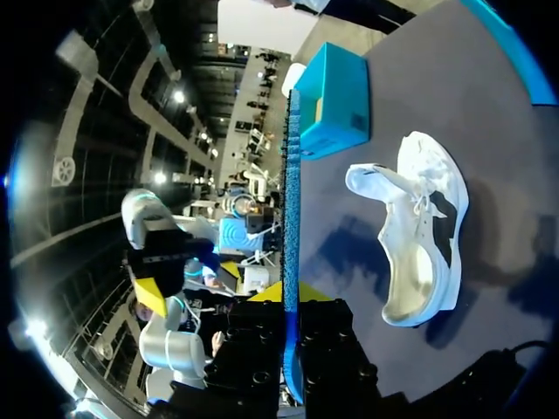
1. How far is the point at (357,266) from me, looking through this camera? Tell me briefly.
About 0.42m from the camera.
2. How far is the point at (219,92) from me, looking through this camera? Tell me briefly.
About 6.00m from the camera.
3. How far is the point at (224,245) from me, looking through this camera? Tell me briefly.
About 3.22m from the camera.
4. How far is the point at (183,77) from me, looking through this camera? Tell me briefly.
About 4.81m from the camera.
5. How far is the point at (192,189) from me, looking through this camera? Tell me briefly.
About 6.50m from the camera.
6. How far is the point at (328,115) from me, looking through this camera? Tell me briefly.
About 0.36m from the camera.
